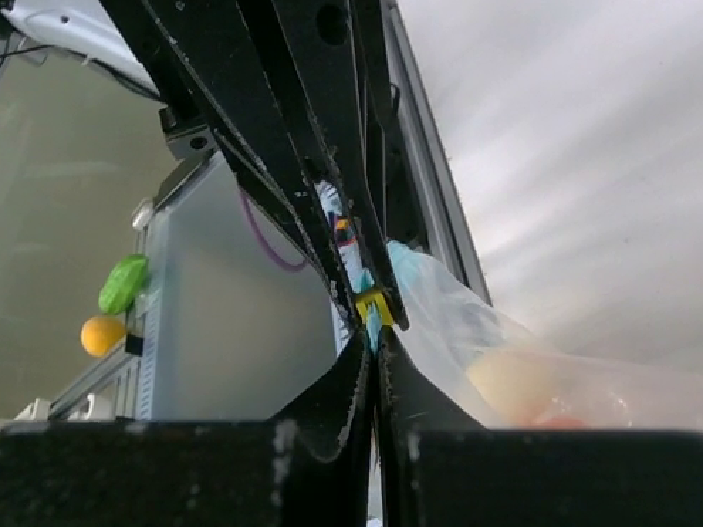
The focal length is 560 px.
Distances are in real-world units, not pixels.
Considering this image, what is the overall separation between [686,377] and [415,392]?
258 millimetres

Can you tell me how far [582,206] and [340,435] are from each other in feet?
1.133

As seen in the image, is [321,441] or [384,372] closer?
[321,441]

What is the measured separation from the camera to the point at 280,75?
14.9 centimetres

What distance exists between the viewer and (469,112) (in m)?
0.502

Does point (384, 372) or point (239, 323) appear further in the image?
point (239, 323)

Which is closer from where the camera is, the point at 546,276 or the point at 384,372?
the point at 384,372

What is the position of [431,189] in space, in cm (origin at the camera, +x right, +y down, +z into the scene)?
(7.0, -6.5, 48.9)

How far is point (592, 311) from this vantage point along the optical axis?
344 mm

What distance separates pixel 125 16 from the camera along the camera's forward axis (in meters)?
0.156

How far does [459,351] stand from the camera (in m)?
0.392

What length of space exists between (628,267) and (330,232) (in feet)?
0.835

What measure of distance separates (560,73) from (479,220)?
134 mm

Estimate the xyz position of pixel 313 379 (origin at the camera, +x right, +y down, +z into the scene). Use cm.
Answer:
(-3.5, 10.9, 52.0)

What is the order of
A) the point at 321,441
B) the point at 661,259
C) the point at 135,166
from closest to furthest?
the point at 321,441
the point at 661,259
the point at 135,166

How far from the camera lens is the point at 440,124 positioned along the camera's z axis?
525 mm

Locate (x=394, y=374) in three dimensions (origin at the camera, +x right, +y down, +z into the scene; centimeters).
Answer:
(0.9, 2.3, 11.2)

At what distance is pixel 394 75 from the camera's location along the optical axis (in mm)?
588

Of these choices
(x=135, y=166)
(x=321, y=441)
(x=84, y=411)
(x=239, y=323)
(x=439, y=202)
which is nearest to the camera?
(x=321, y=441)

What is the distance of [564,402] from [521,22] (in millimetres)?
346

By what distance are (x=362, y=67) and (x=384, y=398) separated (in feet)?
0.388

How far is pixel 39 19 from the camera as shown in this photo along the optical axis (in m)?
0.463

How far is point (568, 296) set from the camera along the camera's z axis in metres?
0.362
